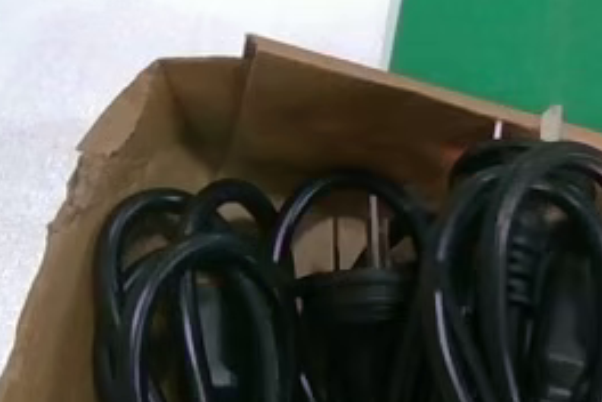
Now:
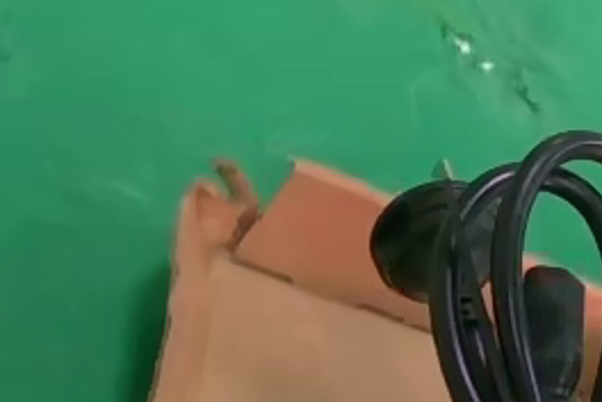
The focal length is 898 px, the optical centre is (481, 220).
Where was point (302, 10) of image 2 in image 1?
out of view
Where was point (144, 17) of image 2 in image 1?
out of view
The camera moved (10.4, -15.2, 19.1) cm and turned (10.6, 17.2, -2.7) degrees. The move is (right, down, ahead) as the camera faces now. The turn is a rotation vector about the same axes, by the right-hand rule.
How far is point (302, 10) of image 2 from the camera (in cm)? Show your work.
In image 1: out of view, so can't triangulate
Depth by eye ≈ 42.3 cm
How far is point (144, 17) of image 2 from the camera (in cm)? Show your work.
In image 1: out of view, so can't triangulate
Depth by eye ≈ 36.0 cm
